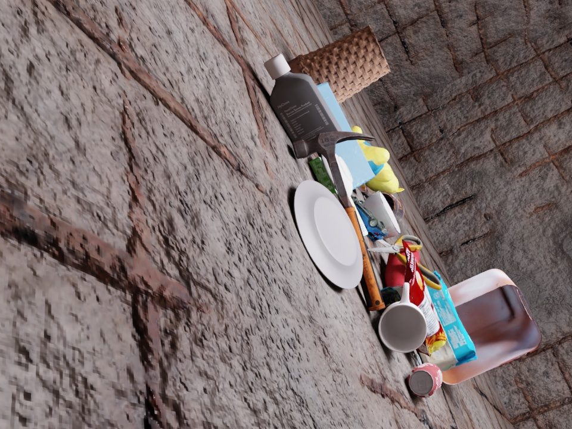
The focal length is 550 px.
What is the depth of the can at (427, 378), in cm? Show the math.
Endpoints: (407, 380), (442, 380)
Physical size ≈ 6.3 cm
Apparent size = 442 - 407 = 35 px
Distance = focal length × physical size / apparent size = 550 × 6.3 / 35 = 99.0 cm
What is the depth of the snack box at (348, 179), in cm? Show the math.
Endpoints: (315, 157), (366, 234)
Physical size ≈ 18.1 cm
Apparent size = √((366 - 315)² + (234 - 157)²) = 92 px
Distance = focal length × physical size / apparent size = 550 × 18.1 / 92 = 108.2 cm
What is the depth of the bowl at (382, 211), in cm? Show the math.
Endpoints: (370, 194), (399, 235)
Physical size ≈ 11.7 cm
Apparent size = √((399 - 370)² + (235 - 194)²) = 50 px
Distance = focal length × physical size / apparent size = 550 × 11.7 / 50 = 128.7 cm
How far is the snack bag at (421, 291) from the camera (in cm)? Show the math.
Endpoints: (404, 239), (430, 354)
Physical size ≈ 23.0 cm
Apparent size = √((430 - 404)² + (354 - 239)²) = 118 px
Distance = focal length × physical size / apparent size = 550 × 23.0 / 118 = 107.2 cm
